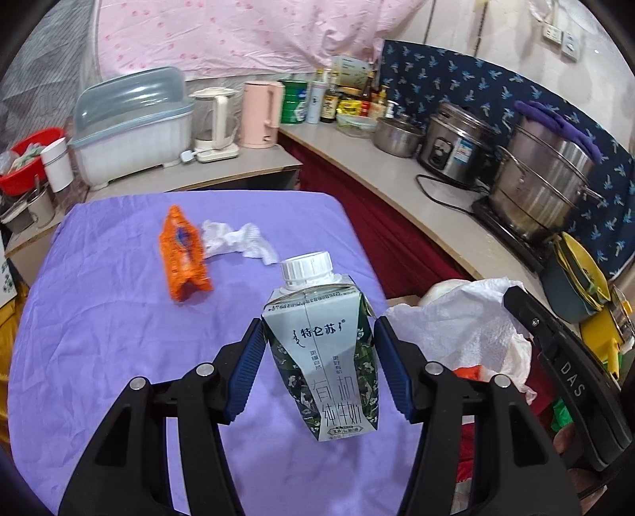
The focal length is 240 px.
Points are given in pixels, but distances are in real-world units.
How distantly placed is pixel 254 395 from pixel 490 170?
110.6 centimetres

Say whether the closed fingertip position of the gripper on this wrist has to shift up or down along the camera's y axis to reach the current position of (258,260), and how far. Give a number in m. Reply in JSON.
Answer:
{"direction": "up", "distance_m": 0.029}

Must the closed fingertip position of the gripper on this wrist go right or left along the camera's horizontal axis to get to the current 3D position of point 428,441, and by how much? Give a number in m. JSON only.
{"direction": "right", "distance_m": 0.027}

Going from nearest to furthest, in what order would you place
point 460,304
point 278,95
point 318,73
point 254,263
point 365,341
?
1. point 365,341
2. point 460,304
3. point 254,263
4. point 278,95
5. point 318,73

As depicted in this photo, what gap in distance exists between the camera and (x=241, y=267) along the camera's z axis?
37.1 centimetres

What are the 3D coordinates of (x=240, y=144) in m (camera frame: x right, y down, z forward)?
(-0.279, -0.406, 0.779)

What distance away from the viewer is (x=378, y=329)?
106 mm

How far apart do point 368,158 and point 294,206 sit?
1.192 feet

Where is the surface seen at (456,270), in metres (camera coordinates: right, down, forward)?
(0.306, 0.030, 0.482)

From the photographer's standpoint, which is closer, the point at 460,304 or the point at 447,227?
the point at 460,304

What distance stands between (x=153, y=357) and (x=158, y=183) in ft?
1.682

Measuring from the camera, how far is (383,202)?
0.629 meters

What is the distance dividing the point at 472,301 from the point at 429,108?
110.9 cm

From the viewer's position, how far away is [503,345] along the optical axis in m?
0.140

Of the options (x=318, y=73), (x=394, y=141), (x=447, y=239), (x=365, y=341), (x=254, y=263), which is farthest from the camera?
(x=318, y=73)

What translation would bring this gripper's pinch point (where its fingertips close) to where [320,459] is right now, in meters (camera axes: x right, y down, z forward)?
(0.002, 0.187, 0.070)

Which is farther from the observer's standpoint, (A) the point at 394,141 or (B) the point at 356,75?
(B) the point at 356,75

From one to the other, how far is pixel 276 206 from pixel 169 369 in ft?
1.232

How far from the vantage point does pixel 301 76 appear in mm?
878

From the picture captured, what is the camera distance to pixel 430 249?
1.752 ft

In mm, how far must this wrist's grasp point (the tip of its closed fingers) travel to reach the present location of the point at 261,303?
220

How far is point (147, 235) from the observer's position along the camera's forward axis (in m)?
0.368

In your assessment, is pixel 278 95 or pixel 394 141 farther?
pixel 394 141

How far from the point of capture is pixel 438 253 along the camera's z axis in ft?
1.685

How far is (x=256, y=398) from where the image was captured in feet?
0.787

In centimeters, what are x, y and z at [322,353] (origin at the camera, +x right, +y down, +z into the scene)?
(0.2, 4.4, 10.6)

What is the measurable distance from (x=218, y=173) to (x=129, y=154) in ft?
0.940
